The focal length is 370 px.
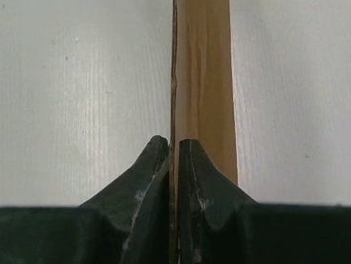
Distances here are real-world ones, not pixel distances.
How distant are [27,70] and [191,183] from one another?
355mm

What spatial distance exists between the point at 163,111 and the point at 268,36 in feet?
0.447

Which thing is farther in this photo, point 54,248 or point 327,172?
point 327,172

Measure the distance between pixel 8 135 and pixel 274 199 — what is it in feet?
0.907

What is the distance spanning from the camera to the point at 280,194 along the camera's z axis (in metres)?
0.357

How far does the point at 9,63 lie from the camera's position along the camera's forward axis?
1.326ft

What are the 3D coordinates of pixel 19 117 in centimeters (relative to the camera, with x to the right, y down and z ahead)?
(-16.5, -1.5, 39.2)

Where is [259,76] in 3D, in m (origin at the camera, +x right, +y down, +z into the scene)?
(0.087, -0.058, 0.378)

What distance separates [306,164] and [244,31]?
15.0 cm

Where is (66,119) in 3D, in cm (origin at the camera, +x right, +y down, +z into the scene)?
(-11.3, -1.3, 38.7)

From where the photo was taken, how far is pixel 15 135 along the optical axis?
1.277ft

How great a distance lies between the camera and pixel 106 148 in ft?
1.242

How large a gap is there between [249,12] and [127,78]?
0.149 m

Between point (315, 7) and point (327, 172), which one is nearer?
point (327, 172)

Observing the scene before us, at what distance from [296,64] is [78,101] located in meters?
0.231

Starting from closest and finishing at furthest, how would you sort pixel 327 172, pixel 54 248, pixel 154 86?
1. pixel 54 248
2. pixel 327 172
3. pixel 154 86

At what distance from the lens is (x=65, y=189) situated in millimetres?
375

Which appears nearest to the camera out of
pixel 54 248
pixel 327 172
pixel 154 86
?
pixel 54 248

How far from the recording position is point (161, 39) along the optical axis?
1.294 feet

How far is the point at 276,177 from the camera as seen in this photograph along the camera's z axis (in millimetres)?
360

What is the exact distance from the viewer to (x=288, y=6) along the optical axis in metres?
0.389

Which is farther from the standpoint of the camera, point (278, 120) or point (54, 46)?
point (54, 46)

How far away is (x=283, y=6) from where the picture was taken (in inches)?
15.33
